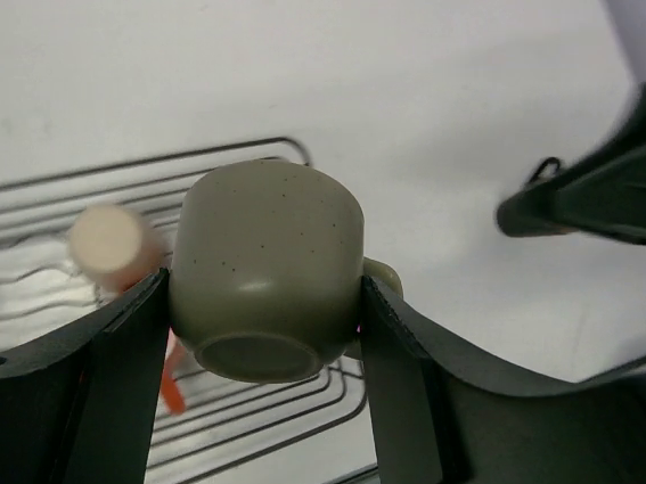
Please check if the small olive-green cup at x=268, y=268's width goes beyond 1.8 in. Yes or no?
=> Yes.
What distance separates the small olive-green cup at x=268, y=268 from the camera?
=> 0.119 m.
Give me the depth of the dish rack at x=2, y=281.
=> 0.431 m.
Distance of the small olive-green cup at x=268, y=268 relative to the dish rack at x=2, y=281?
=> 0.414 m.
